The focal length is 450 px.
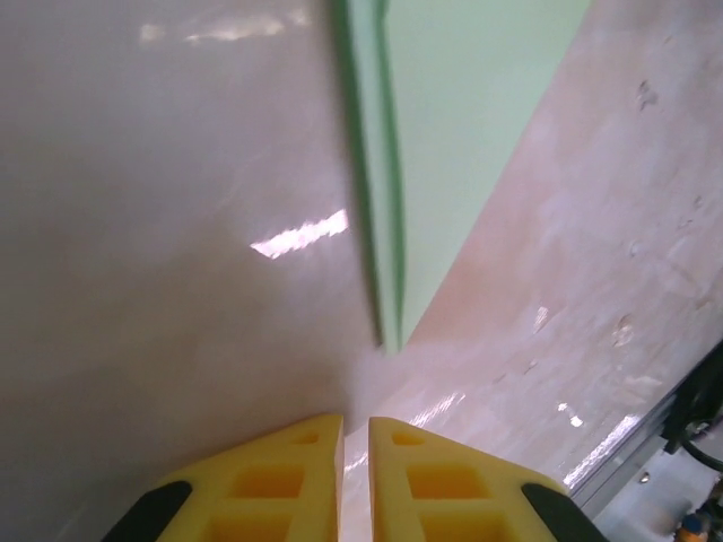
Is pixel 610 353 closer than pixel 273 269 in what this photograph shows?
No

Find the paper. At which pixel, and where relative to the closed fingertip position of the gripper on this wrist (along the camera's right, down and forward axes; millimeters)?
[475,136], offset (22, -61, -9)

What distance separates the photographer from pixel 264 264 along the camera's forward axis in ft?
0.225

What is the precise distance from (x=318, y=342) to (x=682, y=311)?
0.220 metres

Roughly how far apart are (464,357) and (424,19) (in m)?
0.078

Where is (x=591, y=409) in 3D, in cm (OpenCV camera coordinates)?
(10.5, 5.9, 19.5)

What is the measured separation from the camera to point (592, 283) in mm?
142

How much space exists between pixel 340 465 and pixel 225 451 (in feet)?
0.078

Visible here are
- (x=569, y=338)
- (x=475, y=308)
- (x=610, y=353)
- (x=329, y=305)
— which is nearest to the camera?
(x=329, y=305)

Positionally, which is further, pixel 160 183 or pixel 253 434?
pixel 253 434

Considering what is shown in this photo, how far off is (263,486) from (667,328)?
22.1 cm

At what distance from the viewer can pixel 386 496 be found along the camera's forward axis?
2.43 inches

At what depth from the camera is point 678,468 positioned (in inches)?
15.90

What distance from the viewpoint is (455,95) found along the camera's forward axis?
78 mm

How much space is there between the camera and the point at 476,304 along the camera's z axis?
4.23 inches

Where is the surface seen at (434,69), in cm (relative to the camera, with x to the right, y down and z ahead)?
(1.3, -3.4, 7.3)

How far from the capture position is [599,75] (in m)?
0.100

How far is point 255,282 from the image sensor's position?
0.226 ft
